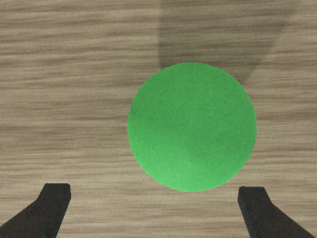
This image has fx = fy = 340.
measured depth of the ball seen at (191, 127)	14.6 cm
depth reading for the spot at pixel (38, 86)	21.0 cm
the spot at pixel (127, 171) camera depth	23.3 cm
additional distance the spot at pixel (252, 62) beyond the spot at pixel (163, 114)	4.7 cm
